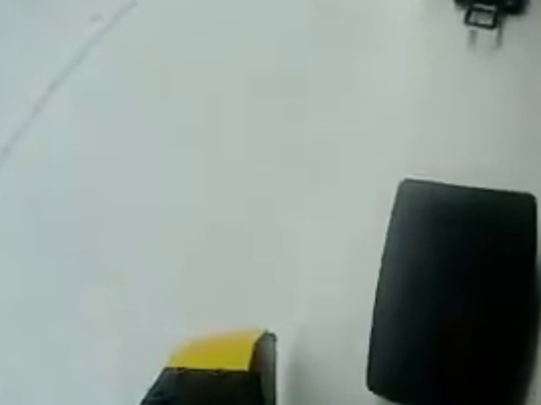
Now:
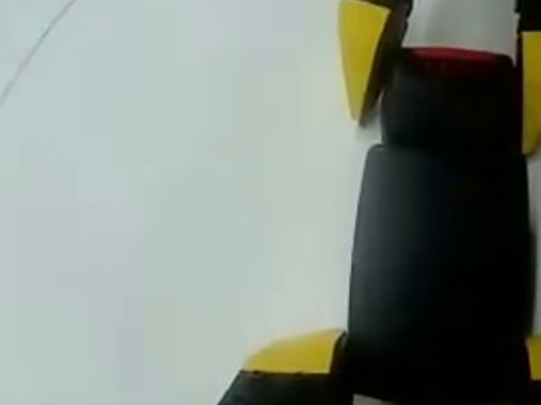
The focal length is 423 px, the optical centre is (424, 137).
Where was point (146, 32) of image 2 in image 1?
[179, 64]
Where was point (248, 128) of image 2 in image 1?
[276, 156]
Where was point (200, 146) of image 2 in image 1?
[230, 169]
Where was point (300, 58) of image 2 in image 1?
[325, 97]
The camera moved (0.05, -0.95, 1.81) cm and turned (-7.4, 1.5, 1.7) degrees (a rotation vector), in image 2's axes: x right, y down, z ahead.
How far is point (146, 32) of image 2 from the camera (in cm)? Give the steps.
In image 1: (179, 64)
Lens distortion: too large to triangulate
Depth ≈ 21.6 cm
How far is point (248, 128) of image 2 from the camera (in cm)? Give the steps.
In image 1: (276, 156)
Lens distortion: too large to triangulate
Depth ≈ 17.0 cm
